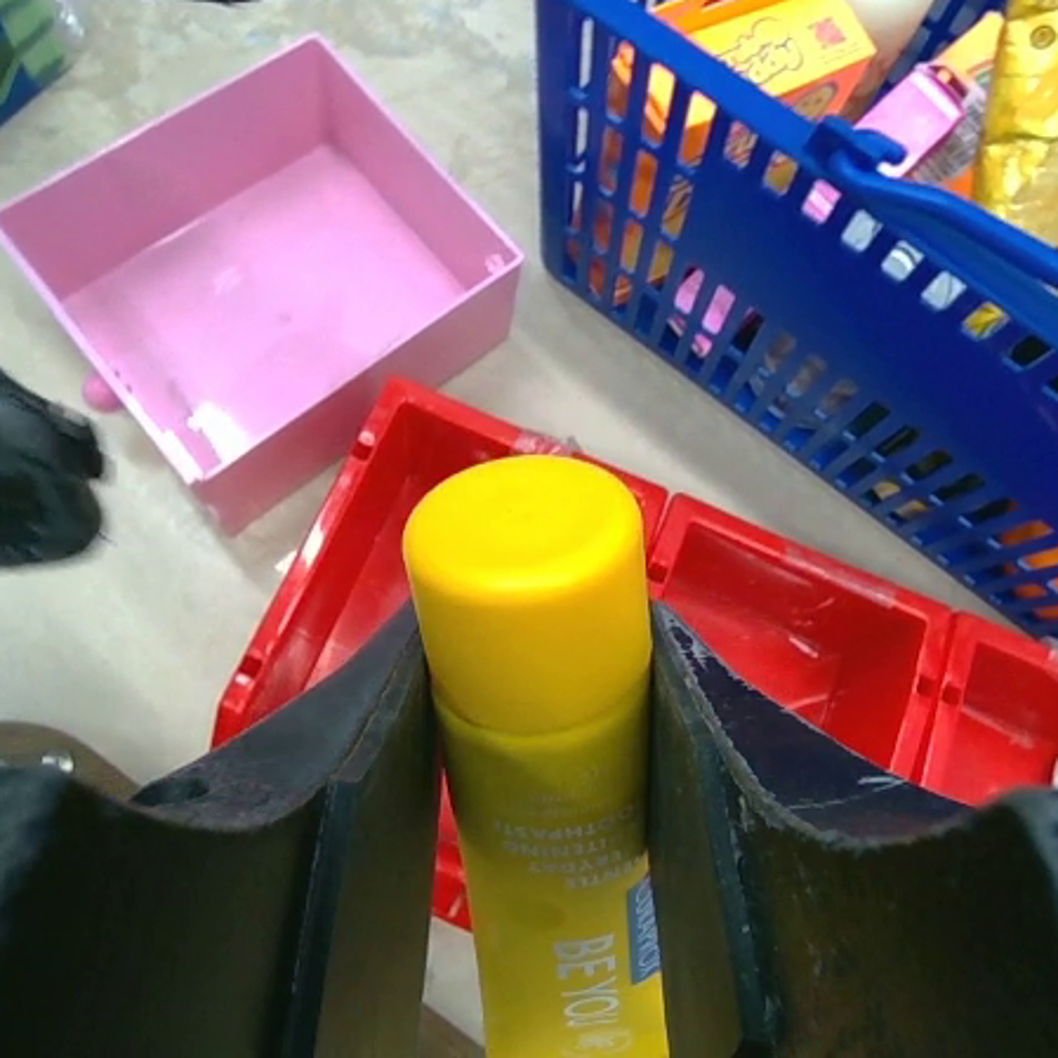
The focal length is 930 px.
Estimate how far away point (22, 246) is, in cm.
39.1
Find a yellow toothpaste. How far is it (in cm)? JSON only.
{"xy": [524, 550], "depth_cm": 10.2}
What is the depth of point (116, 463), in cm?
41.7
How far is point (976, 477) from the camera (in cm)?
37.4
